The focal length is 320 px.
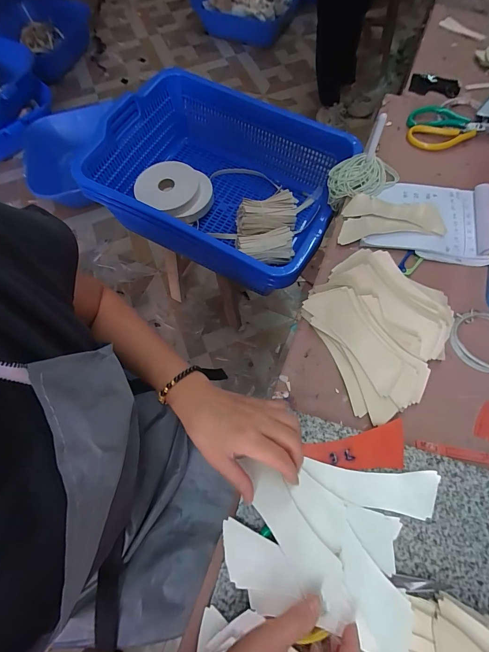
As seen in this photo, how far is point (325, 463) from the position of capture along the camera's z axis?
375 mm

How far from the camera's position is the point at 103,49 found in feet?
6.407

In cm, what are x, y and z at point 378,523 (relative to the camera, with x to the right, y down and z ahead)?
(14.5, 21.4, 34.9)

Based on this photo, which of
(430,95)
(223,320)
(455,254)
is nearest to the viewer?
(455,254)

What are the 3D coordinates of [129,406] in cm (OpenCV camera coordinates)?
(-11.2, 7.8, 31.3)

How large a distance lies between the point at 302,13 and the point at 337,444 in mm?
2370

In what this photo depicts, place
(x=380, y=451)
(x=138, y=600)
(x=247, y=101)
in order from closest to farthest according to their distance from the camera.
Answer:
(x=380, y=451), (x=138, y=600), (x=247, y=101)

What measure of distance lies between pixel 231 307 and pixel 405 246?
2.544 ft

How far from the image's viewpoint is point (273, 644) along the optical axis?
251 mm

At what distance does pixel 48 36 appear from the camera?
6.223 feet

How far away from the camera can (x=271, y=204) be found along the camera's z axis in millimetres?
727

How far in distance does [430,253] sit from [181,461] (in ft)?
1.628

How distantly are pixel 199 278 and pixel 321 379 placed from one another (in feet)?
3.047

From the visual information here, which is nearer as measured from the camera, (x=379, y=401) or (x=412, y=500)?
(x=412, y=500)

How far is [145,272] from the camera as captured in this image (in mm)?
1303

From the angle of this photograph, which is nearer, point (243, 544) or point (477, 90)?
point (243, 544)

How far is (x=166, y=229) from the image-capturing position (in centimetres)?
65.6

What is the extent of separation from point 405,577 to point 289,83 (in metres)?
2.066

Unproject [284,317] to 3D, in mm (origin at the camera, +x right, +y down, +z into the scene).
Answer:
(150, -33, 1211)

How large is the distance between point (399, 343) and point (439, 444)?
132mm

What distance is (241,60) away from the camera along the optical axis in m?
1.791

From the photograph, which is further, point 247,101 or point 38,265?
point 247,101

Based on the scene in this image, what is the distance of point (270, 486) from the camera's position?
35.6 cm
